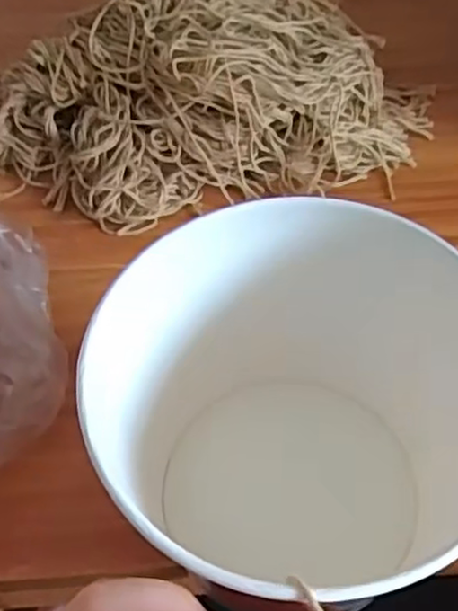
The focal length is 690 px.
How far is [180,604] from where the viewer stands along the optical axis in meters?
0.203

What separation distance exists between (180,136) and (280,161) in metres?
0.071

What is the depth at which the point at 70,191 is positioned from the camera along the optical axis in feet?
1.571

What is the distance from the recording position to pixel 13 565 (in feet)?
1.242

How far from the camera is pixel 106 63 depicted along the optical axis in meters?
0.461

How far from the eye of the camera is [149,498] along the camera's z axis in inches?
13.80

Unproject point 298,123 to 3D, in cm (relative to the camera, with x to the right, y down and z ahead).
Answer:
(4.7, -12.3, 47.2)

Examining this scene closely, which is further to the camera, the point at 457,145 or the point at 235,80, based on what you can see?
the point at 457,145

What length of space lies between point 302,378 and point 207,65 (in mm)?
210

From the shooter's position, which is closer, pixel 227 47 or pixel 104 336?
pixel 104 336

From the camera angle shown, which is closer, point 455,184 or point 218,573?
point 218,573

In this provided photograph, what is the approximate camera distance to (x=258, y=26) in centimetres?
45.0

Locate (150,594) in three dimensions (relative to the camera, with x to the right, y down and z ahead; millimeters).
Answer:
(-23, 86, 201)

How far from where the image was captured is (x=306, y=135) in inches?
18.62

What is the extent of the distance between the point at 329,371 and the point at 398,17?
56.1 cm

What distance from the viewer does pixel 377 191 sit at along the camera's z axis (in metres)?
0.482

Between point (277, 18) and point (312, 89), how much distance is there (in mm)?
52

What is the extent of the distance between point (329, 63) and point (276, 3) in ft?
0.183

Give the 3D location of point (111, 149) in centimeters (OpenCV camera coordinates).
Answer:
(-7.8, -10.3, 46.1)

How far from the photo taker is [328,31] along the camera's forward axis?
472mm

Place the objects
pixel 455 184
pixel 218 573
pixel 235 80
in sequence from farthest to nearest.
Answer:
pixel 455 184, pixel 235 80, pixel 218 573

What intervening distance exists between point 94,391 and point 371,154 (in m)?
0.316

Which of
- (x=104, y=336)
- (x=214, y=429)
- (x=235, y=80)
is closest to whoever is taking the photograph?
(x=104, y=336)
